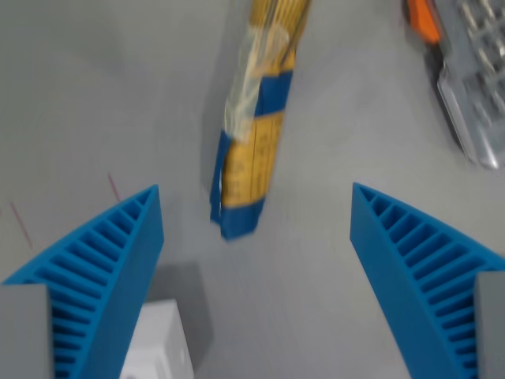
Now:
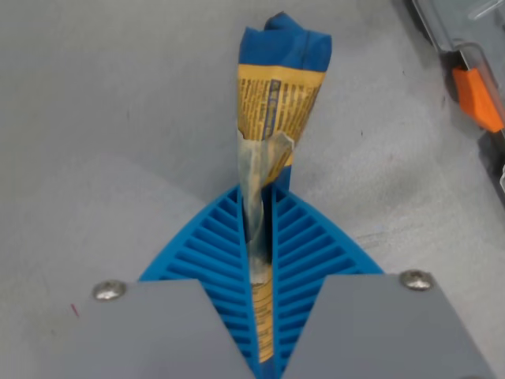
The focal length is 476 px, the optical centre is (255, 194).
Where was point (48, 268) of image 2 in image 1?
[90, 141]
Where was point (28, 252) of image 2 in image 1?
[75, 126]
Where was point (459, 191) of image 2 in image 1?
[409, 97]
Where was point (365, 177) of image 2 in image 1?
[339, 80]
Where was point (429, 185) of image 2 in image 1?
[387, 91]
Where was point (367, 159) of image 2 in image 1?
[341, 66]
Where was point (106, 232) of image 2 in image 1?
[137, 113]
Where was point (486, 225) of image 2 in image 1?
[429, 126]
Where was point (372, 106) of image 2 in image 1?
[347, 22]
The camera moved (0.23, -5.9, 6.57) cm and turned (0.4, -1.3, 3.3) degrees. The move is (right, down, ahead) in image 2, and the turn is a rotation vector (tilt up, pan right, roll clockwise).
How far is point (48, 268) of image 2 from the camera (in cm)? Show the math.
In image 1: (90, 141)
Lens distortion: small
Corrected for the turn = (90, 141) rotated by (-0.4, 1.3, -3.3) degrees = (99, 154)
Parallax in y = 154 - 268 = -114 px
Pixels from centre = 154 - 194 = -40 px
Depth = (focal length × move down - pixels from centre × move ahead) / parallax = (476 × (-5.9) - (-40) × 6.57) / (-114) = (-2808.4 - (-262.8)) / (-114) = -2545.6 / (-114) = 22.3 cm
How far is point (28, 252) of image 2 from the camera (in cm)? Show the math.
In image 1: (75, 126)
Lens distortion: small
Corrected for the turn = (75, 126) rotated by (-0.4, 1.3, -3.3) degrees = (84, 140)
Parallax in y = 140 - 252 = -112 px
Pixels from centre = 140 - 194 = -54 px
Depth = (focal length × move down - pixels from centre × move ahead) / parallax = (476 × (-5.9) - (-54) × 6.57) / (-112) = (-2808.4 - (-354.78)) / (-112) = -2453.62 / (-112) = 21.9 cm
